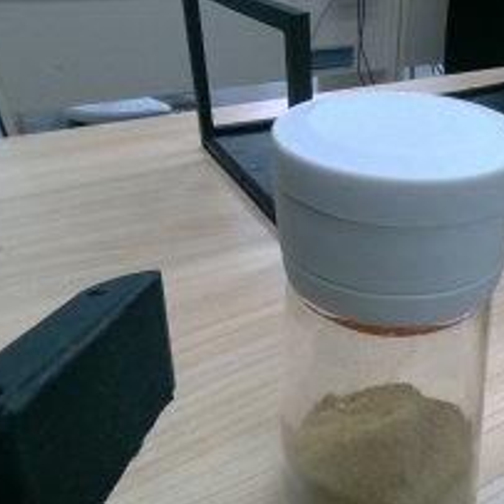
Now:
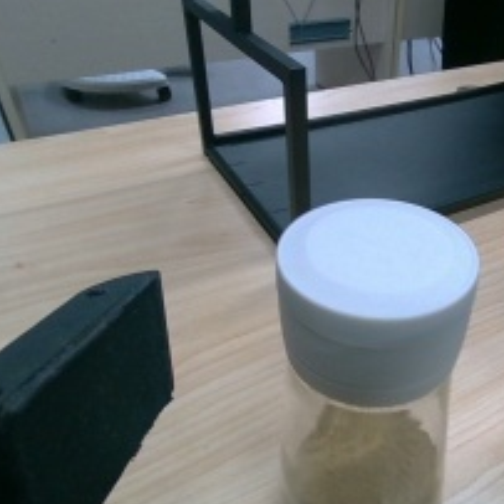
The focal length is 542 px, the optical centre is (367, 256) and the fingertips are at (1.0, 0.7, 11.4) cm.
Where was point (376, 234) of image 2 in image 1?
[398, 115]
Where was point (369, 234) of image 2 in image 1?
[390, 114]
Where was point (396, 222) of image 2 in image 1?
[421, 106]
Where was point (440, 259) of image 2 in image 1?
[477, 134]
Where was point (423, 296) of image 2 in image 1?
[458, 162]
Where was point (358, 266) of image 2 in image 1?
[376, 136]
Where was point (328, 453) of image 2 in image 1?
[339, 426]
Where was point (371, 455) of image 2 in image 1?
[389, 427]
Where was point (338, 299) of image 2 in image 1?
[351, 161]
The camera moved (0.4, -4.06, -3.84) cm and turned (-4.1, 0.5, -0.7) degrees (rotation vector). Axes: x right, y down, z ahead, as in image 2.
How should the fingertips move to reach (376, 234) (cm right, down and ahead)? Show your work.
Same point in image 1: (398, 115)
Lens distortion: small
Without the rotation = (398, 115) rotated by (4.1, -0.5, 0.7) degrees = (396, 73)
Shift in y = 73 - 234 = -161 px
Pixels from centre = 73 - 256 = -183 px
Depth = (focal length · move down - pixels from centre · move ahead) / shift = (542 · (-4.06) - (-183) · (-3.84)) / (-161) = (-2200.52 - 702.72) / (-161) = -2903.24 / (-161) = 18.0 cm
Right of the camera = (x - centre x) · depth / focal length = (376 - 367) · 18.0 / 542 = 0.3 cm
Down from the camera = (y - centre y) · depth / focal length = (234 - 256) · 18.0 / 542 = -0.7 cm
Offset = (right, down, depth) - fingertips = (0.3, -0.7, 18.0) - (1.0, 0.7, 11.4) = (-0.7, -1.4, 6.6) cm
Between the fingers? no
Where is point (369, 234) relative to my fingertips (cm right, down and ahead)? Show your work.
Same point in image 1: (390, 114)
Lens distortion: small
Without the rotation = (390, 114) rotated by (4.1, -0.5, 0.7) degrees = (388, 72)
Shift in y = 72 - 234 = -162 px
Pixels from centre = 72 - 256 = -184 px
Depth = (focal length · move down - pixels from centre · move ahead) / shift = (542 · (-4.06) - (-184) · (-3.84)) / (-162) = (-2200.52 - 706.56) / (-162) = -2907.08 / (-162) = 17.9 cm
Right of the camera = (x - centre x) · depth / focal length = (369 - 367) · 17.9 / 542 = 0.1 cm
Down from the camera = (y - centre y) · depth / focal length = (234 - 256) · 17.9 / 542 = -0.7 cm
Offset = (right, down, depth) - fingertips = (0.1, -0.7, 17.9) - (1.0, 0.7, 11.4) = (-0.9, -1.4, 6.5) cm
Between the fingers? no
